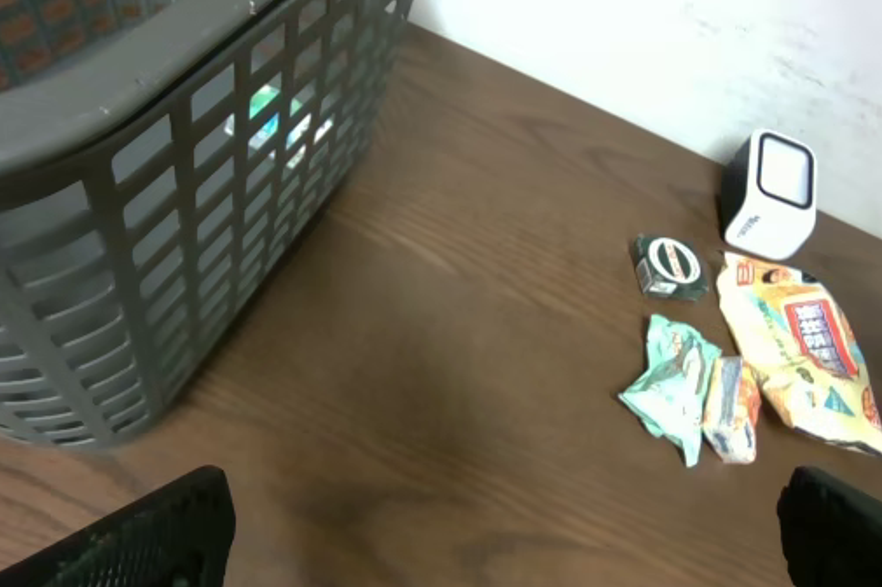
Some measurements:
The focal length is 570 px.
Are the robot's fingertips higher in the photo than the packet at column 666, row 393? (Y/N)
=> N
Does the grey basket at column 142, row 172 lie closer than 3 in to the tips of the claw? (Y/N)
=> N
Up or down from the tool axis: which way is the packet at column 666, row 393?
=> down
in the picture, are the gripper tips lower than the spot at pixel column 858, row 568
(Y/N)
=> N
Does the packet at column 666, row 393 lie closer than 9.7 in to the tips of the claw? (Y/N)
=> N
